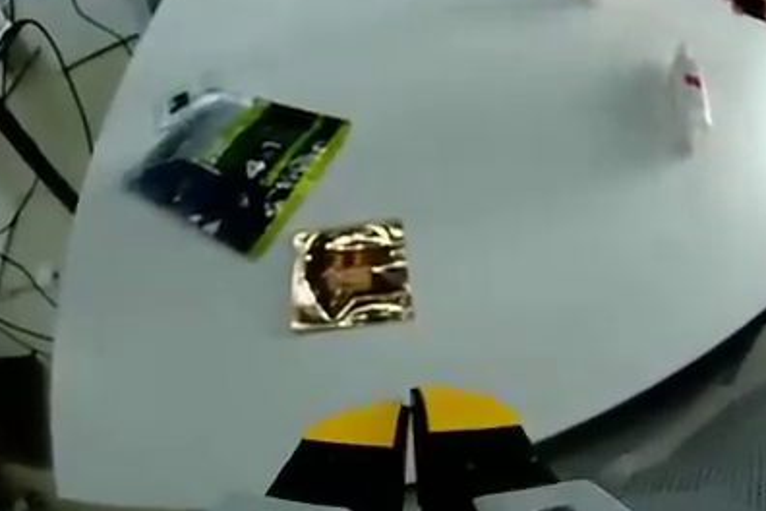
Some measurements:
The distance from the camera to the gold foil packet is 21.6 cm.
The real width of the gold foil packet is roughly 6.3 cm.
